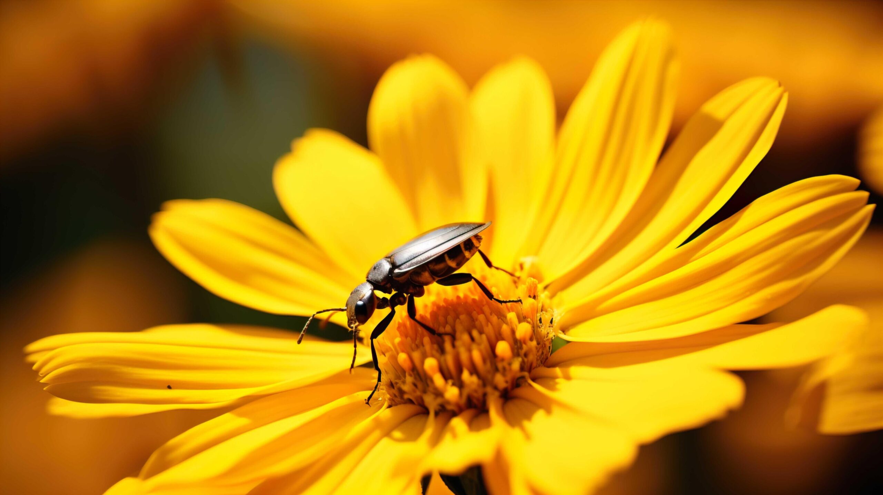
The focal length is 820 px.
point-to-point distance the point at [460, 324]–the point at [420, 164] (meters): 0.02
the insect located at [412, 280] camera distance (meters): 0.06
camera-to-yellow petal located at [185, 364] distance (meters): 0.05
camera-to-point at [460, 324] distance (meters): 0.05
